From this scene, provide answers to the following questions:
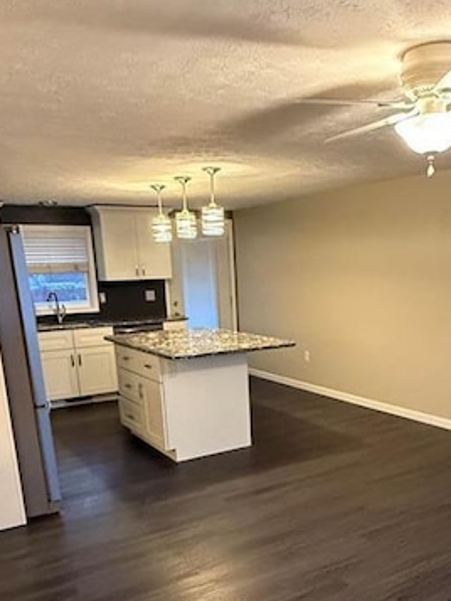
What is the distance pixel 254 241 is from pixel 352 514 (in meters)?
4.85

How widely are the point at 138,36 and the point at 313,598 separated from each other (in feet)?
7.49

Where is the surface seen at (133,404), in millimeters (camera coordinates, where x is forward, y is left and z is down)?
(5070, 795, 990)

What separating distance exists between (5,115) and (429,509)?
10.1 ft

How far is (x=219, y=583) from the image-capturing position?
8.40 ft

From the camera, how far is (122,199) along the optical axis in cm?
656

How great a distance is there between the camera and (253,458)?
4396mm

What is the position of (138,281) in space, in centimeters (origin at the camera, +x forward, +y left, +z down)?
(747, 103, -11)

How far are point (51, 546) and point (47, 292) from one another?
4244mm

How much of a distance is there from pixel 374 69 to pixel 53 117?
1.52 meters

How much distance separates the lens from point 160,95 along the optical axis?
2.70m

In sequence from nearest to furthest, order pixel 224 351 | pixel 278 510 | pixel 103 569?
pixel 103 569 < pixel 278 510 < pixel 224 351

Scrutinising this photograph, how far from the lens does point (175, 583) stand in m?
2.60

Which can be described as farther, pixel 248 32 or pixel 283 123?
pixel 283 123

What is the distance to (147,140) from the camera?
3596 millimetres

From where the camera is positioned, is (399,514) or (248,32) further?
(399,514)

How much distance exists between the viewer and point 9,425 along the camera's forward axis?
3473 mm

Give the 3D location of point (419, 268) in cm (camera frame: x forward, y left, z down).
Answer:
(518, -179, -23)

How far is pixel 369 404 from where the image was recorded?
573 cm

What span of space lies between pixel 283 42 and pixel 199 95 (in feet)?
2.12

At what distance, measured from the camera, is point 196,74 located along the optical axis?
244 centimetres

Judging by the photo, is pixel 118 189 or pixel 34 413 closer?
pixel 34 413

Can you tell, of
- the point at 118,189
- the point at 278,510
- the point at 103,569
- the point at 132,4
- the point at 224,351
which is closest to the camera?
the point at 132,4
